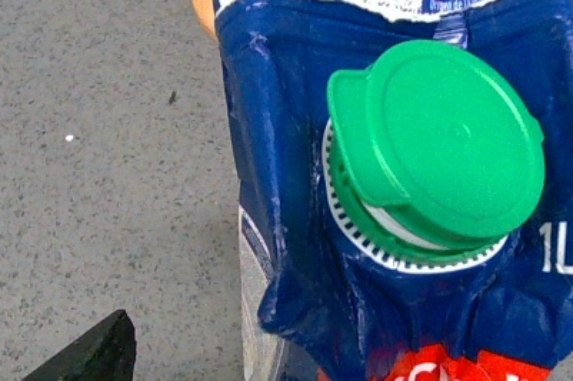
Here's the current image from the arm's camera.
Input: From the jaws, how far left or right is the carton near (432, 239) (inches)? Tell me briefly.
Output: About 0.2 in right.
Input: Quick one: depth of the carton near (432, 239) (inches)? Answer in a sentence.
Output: Its depth is about 2.9 in.
